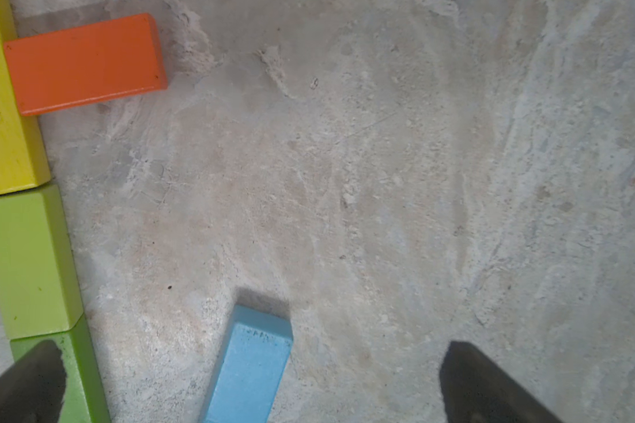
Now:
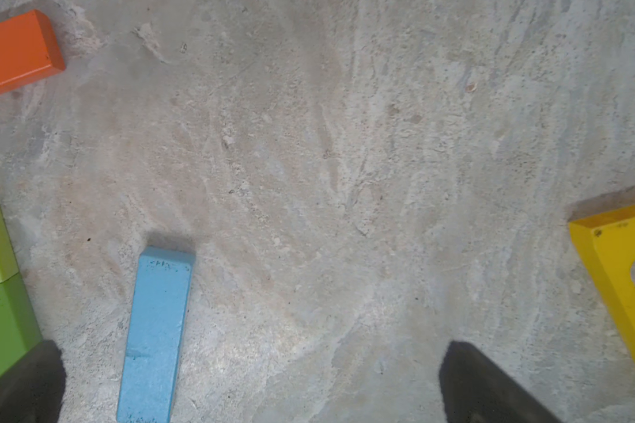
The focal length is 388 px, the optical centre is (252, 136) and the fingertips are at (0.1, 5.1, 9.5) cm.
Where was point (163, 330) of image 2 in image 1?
[250, 405]
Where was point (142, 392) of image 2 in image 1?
out of view
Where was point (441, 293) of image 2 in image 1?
[551, 396]
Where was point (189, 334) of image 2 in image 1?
[273, 407]
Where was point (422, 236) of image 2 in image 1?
[544, 334]
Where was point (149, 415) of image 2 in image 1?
out of view
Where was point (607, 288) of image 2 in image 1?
out of view
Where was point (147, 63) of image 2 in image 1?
[267, 94]
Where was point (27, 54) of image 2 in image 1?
[130, 69]
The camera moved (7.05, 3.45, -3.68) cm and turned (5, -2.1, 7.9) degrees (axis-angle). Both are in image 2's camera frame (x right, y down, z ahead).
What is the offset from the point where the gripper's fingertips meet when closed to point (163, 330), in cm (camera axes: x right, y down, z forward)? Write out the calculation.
Match in image 1: (250, 405)
Lens distortion: small
Corrected for the turn = (250, 405) rotated by (-5, 2.1, -7.9) degrees = (307, 456)
Disparity in x = 307 - 163 = 144 px
Pixels from centre = 307 - 252 = 55 px
Depth = (focal length * move right - pixels from centre * move ahead) / disparity = (388 * 7.05 - 55 * (-3.68)) / 144 = (2735.4 - (-202.4)) / 144 = 2937.8 / 144 = 20.4 cm
Right of the camera ≈ -4.7 cm
Down from the camera ≈ 9.5 cm
Offset = (right, down, depth) - fingertips = (-4.7, 9.5, 20.4) - (0.1, 5.1, 9.5) = (-4.8, 4.4, 10.9) cm
Would closing now pinch that exact spot? no
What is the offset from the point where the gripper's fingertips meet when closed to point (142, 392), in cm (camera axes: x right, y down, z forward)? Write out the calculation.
Match in image 1: out of view, so can't triangulate
Depth ≈ 20.8 cm
Right of the camera ≈ -5.9 cm
Down from the camera ≈ 12.8 cm
Offset = (right, down, depth) - fingertips = (-5.9, 12.8, 20.8) - (0.1, 5.1, 9.5) = (-6.0, 7.7, 11.3) cm
Would closing now pinch that exact spot? no
